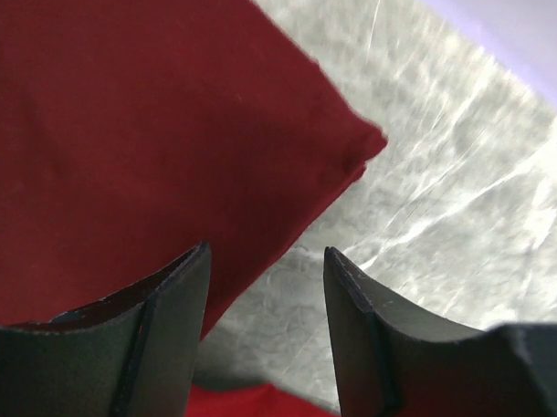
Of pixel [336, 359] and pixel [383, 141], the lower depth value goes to pixel [336, 359].
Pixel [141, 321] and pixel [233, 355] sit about 5.4 inches from each other.
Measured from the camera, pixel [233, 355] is 7.9 inches away.
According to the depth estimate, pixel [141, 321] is 3.0 inches from the camera.
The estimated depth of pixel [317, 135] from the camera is 7.4 inches.
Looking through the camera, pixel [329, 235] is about 8.1 inches away.
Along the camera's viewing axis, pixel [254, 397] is 8.0 inches out.
